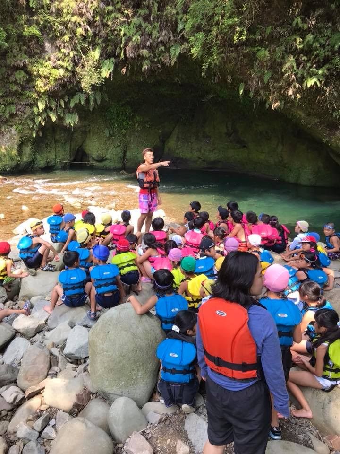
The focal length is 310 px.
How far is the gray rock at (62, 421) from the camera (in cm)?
304.1
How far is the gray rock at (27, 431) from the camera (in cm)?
292.0
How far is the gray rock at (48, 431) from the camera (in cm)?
293.6
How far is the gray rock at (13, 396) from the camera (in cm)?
336.5
